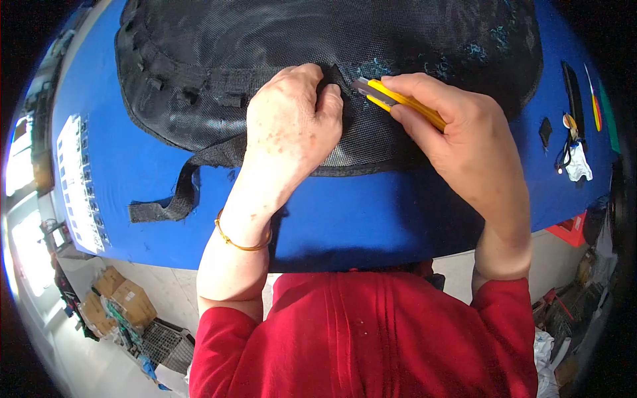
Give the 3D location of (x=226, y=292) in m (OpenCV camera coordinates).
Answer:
(-0.115, 0.111, 0.229)

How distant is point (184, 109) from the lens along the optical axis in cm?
21.0

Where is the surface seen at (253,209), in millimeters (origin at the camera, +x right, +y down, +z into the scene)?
(-51, 1, 162)

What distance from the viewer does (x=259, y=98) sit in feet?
0.485

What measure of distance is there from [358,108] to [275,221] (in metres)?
0.170

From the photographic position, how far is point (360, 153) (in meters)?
0.212

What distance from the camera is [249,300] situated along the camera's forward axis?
25.0 cm

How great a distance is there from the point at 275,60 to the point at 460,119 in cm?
19.9

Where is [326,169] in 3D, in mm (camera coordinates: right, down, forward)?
(12, -42, 225)

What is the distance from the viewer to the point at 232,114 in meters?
0.211

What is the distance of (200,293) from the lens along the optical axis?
245 mm

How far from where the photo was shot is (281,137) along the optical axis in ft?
0.457

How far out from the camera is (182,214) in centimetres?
25.2

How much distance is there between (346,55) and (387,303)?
27.2cm

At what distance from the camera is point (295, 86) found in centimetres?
13.3

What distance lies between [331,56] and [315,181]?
0.147m
